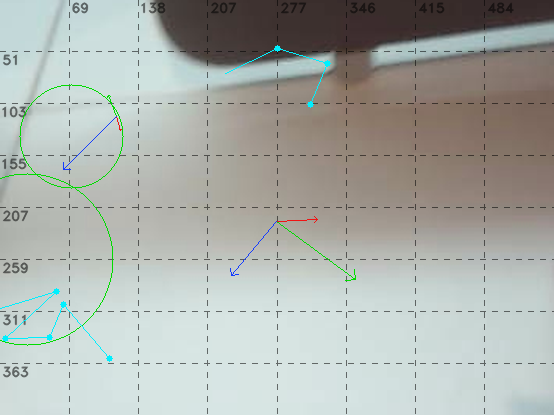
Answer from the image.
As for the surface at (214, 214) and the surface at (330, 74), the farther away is the surface at (330, 74).
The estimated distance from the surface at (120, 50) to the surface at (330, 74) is 0.144 m.
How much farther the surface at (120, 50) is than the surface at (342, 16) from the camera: 0.089 m.
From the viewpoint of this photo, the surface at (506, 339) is 0.291 m away.
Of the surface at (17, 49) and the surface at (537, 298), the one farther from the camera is the surface at (17, 49).
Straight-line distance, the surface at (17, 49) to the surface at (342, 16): 0.239 m.
